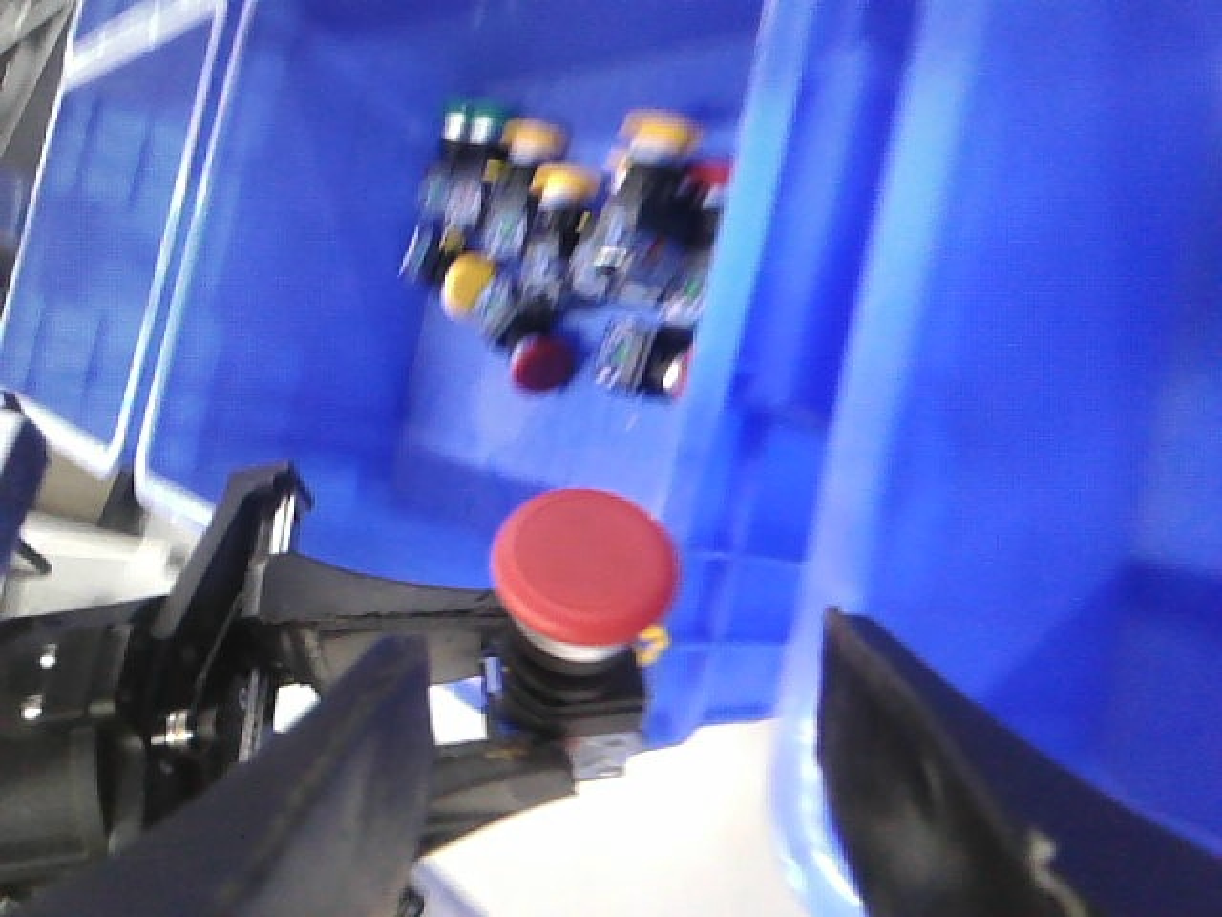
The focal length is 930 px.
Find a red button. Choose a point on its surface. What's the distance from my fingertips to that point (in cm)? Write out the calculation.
Where the fingertips would meet: pixel (623, 692), depth ≈ 11.7 cm
Red button: pixel (583, 562), depth ≈ 18.8 cm
Forward = object depth − fingertip depth = 18.8 − 11.7 = 7.1 cm
Right of the fingertips ≈ -0.8 cm
Down from the fingertips ≈ -0.7 cm
Total distance = √(forward² + right² + down²) = √(7.1² + (-0.8)² + (-0.7)²) = 7.2 cm
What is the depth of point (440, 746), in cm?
20.1
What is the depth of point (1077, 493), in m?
0.271
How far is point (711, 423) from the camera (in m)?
0.253
